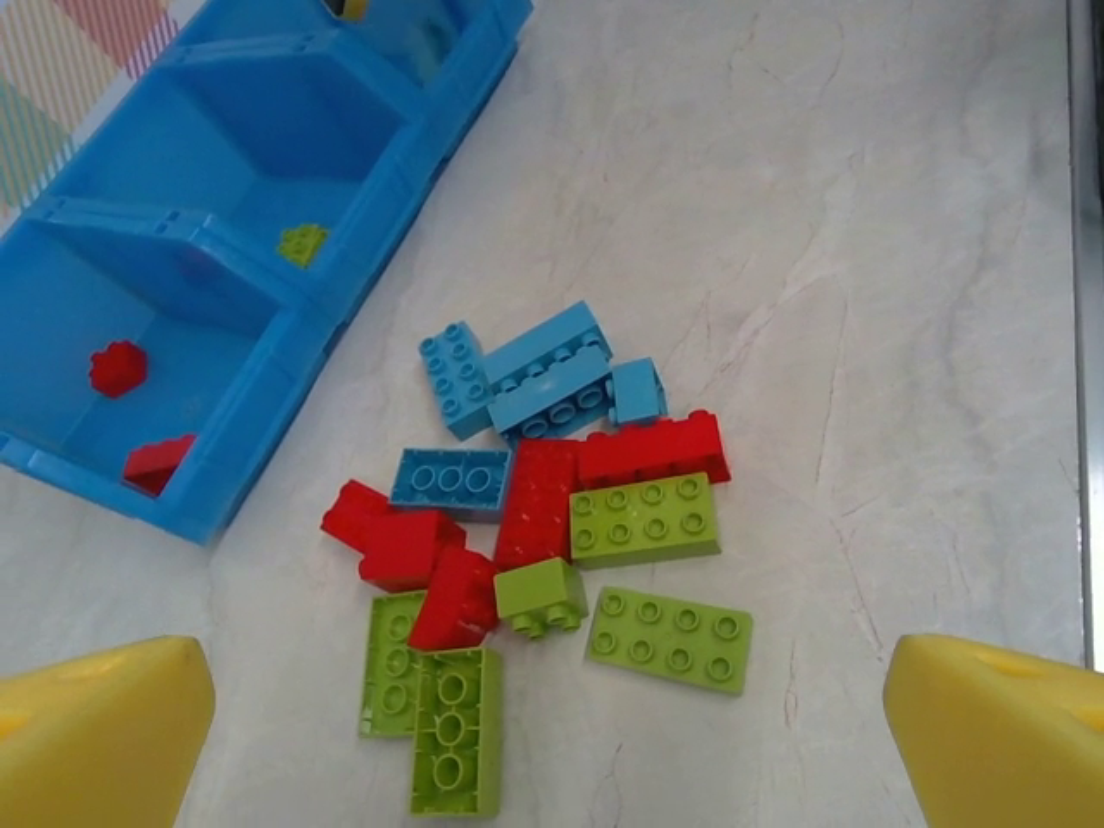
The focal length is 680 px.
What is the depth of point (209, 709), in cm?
9.3
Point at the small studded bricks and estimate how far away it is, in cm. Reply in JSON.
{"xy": [642, 518], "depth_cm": 29.5}
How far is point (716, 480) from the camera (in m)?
0.31
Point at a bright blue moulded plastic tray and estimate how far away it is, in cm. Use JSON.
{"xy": [285, 406], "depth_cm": 40.9}
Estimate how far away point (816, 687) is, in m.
0.26
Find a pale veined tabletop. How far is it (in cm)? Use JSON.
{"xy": [863, 259], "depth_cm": 34.0}
